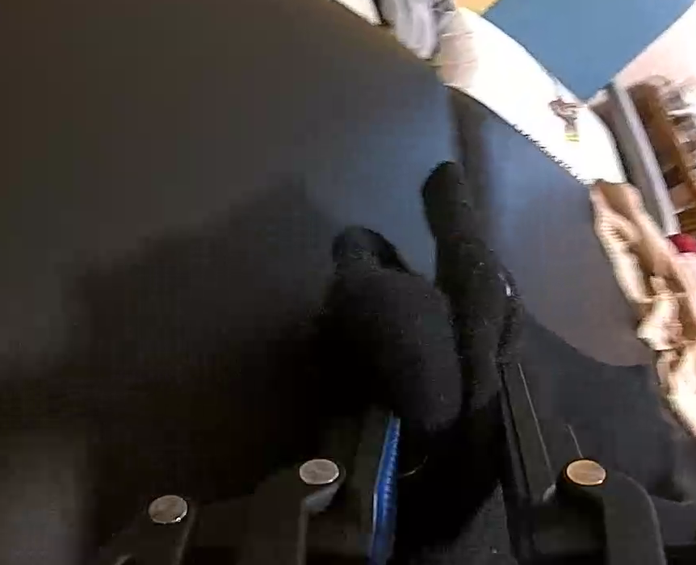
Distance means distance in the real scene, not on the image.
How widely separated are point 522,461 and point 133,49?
25.9 cm

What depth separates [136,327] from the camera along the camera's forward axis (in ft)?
0.61

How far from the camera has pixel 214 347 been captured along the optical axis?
20.5cm

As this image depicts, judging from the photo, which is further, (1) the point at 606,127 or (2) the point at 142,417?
(1) the point at 606,127

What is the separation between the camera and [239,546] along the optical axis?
0.07 metres

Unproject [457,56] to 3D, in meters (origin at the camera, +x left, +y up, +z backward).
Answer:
(-0.164, 0.361, -0.721)

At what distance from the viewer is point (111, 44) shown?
22.0 centimetres

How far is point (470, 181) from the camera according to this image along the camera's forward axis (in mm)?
375

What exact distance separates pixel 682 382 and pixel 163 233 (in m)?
0.55

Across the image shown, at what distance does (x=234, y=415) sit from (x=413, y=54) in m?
0.34

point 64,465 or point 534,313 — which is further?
point 534,313

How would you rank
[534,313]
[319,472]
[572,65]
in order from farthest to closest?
1. [572,65]
2. [534,313]
3. [319,472]

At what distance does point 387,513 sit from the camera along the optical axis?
0.255 feet

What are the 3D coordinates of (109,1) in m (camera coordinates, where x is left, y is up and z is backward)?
(0.144, 0.151, -0.226)

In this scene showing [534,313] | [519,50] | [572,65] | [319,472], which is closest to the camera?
[319,472]

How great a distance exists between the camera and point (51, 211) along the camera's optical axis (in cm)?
17.9

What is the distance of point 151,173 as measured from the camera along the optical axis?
214 millimetres

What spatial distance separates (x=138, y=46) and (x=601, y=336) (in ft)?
1.42

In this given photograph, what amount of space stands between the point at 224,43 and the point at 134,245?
145 mm

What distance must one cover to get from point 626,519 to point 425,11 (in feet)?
2.50

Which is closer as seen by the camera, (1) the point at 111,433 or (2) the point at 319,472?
(2) the point at 319,472

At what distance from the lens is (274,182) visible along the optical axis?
0.842 ft

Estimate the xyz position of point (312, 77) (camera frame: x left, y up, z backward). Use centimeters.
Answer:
(2.7, 13.2, -30.7)
